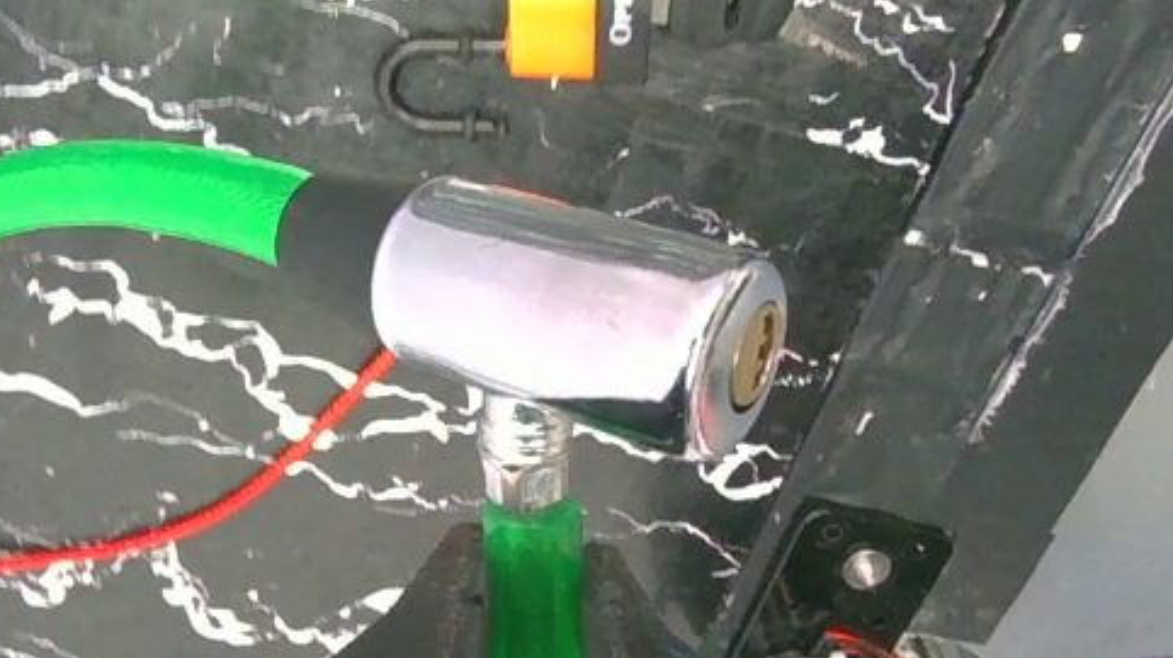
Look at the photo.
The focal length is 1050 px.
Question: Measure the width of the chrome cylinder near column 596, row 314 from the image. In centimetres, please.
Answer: 2.0 centimetres.

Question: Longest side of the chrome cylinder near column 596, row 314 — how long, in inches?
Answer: 1.6 inches.

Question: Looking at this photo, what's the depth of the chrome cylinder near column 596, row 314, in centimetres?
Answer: 10.0 centimetres.

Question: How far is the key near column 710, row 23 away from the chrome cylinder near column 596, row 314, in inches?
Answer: 10.1 inches.

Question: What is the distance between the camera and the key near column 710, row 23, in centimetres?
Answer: 32.4 centimetres.

